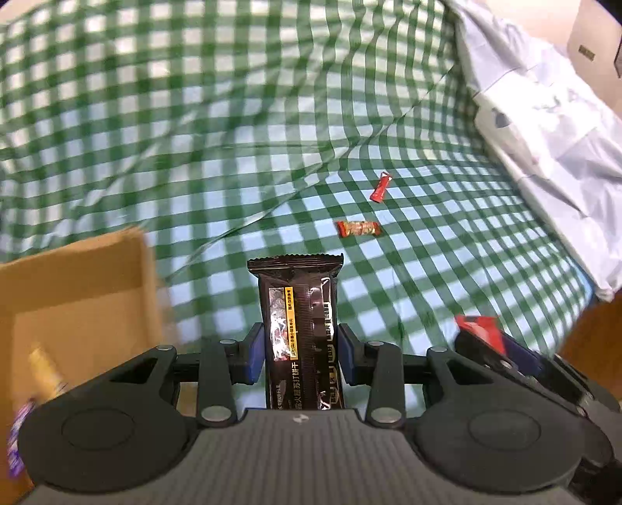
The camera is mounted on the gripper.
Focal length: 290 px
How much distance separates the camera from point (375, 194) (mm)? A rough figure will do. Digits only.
528
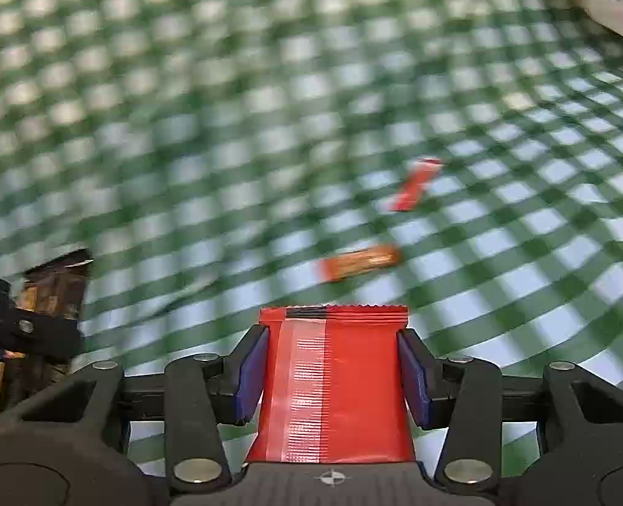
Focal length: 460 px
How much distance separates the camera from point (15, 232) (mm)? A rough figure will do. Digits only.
588
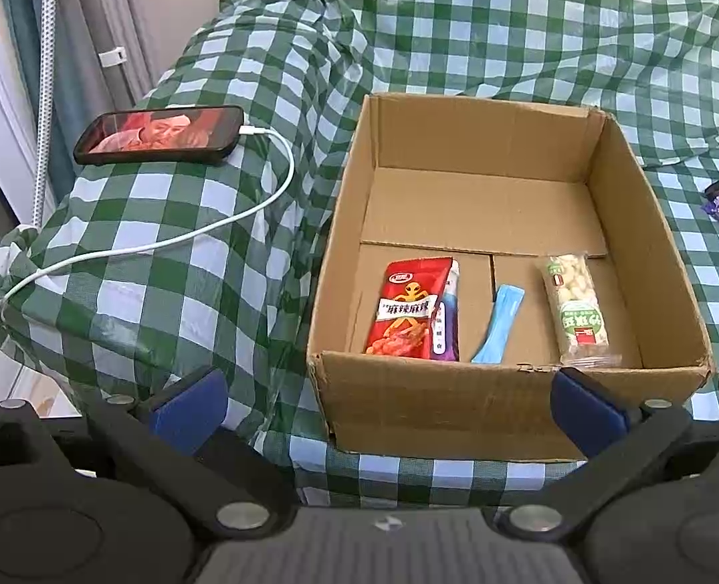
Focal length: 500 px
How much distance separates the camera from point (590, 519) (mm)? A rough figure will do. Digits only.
60
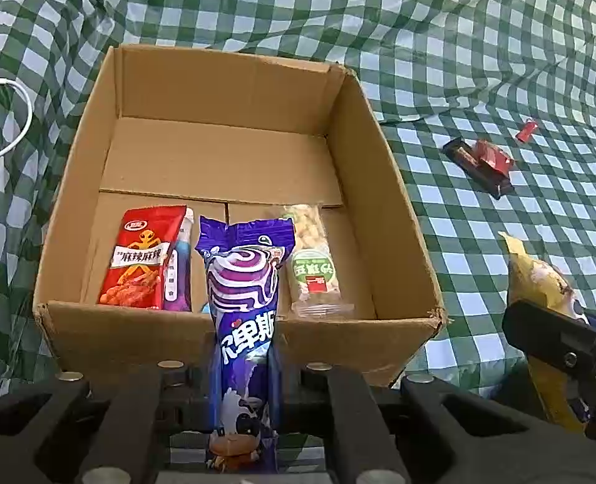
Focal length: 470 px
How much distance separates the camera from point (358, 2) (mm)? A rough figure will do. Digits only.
683
